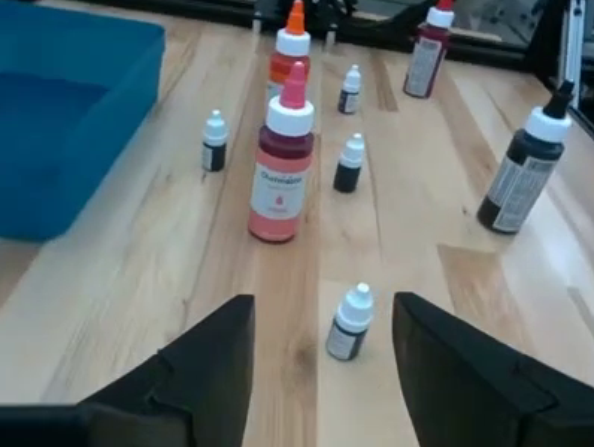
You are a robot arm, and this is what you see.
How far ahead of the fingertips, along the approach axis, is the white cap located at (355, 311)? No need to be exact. 12 cm
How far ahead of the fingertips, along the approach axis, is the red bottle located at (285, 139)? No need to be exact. 20 cm
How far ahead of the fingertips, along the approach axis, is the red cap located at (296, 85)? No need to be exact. 20 cm
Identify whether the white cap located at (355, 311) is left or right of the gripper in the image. right
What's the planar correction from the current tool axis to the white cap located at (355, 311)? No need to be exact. 3 cm right and 7 cm down
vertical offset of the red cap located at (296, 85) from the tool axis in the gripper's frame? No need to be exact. 4 cm up
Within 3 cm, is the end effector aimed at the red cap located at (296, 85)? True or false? false
